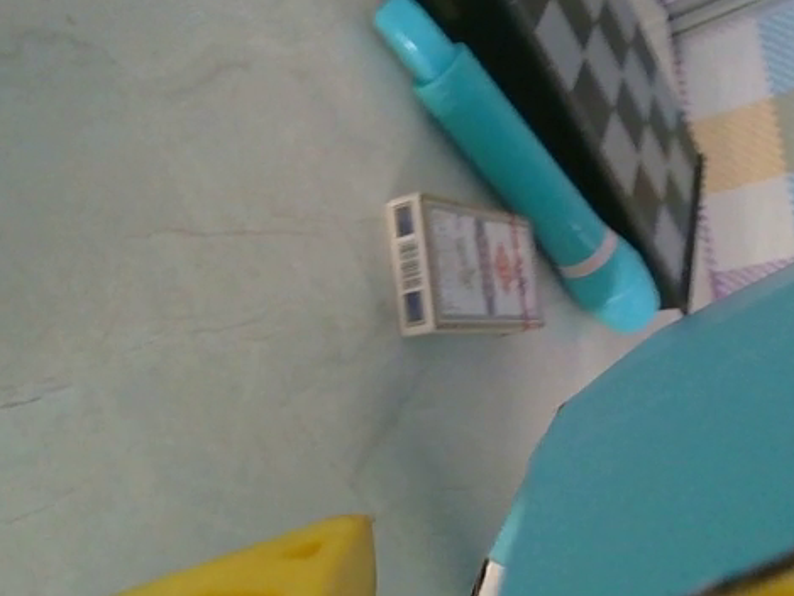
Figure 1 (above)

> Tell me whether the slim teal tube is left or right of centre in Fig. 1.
Right.
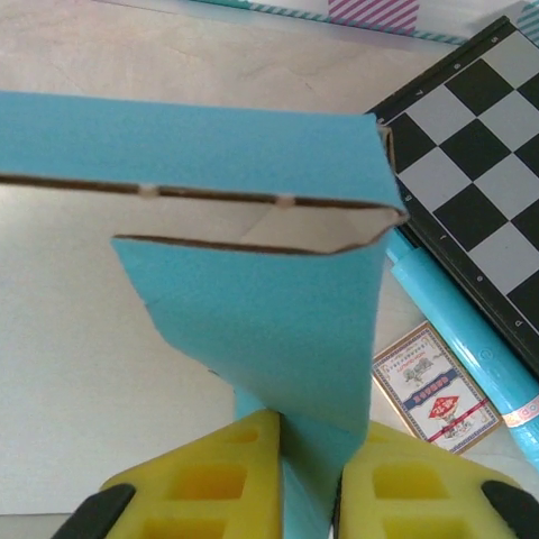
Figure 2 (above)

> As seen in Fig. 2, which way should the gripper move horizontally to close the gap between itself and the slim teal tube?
Right.
